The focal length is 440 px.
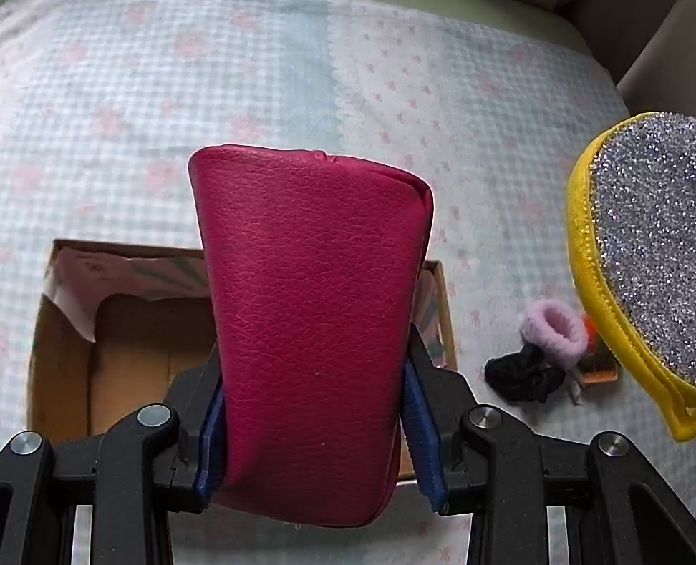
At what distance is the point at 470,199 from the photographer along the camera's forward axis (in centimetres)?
48.9

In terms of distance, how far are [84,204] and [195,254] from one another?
0.190 meters

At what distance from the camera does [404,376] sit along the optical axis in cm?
10.4

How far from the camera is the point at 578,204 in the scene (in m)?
0.128

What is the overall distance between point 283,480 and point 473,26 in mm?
711

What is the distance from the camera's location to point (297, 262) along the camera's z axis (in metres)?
0.097

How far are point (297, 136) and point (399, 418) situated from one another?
424 mm

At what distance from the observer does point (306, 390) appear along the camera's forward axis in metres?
0.096

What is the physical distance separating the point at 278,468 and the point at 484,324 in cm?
37.8

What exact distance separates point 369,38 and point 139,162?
35.4cm

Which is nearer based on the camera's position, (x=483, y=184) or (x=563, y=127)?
(x=483, y=184)

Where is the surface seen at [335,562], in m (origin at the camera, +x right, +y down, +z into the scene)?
(-0.007, 0.252, 0.336)

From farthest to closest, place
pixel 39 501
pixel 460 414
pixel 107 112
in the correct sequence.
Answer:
pixel 107 112 > pixel 460 414 > pixel 39 501

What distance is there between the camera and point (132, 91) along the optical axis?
45.3 centimetres

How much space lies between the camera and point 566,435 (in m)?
0.411

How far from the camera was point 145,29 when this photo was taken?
485 mm

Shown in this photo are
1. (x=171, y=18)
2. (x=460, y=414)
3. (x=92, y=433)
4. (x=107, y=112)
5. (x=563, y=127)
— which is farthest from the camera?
(x=563, y=127)

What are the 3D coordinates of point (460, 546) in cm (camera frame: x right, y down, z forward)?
(10.9, 25.5, 35.7)

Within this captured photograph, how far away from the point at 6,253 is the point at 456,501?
0.477 m

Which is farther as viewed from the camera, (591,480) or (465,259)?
(465,259)

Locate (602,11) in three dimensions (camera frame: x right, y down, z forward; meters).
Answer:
(0.524, -0.515, 0.649)

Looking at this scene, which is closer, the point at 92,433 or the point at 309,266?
the point at 309,266

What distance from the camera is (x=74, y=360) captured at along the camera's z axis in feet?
1.030
